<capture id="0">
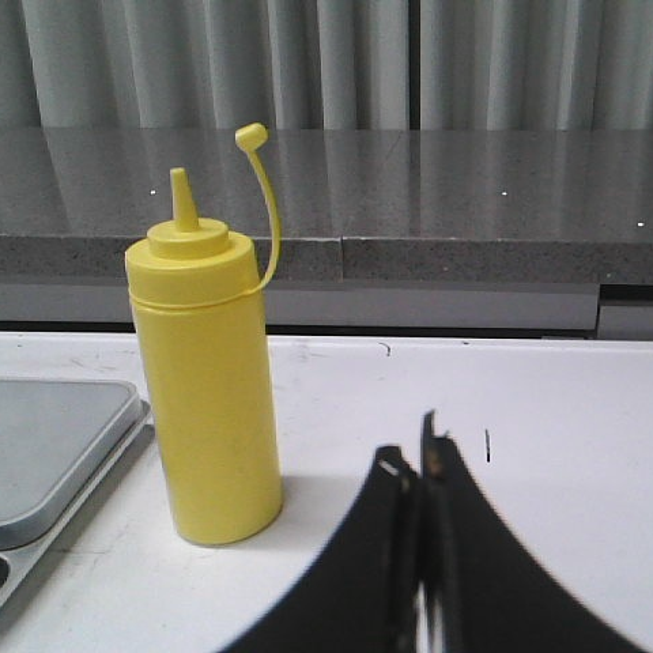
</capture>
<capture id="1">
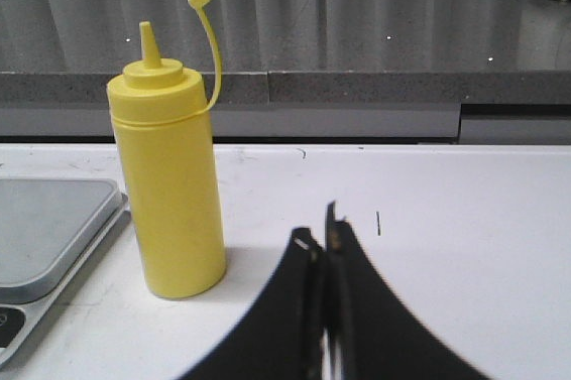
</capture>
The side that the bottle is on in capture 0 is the left.
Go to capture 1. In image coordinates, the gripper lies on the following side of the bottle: right.
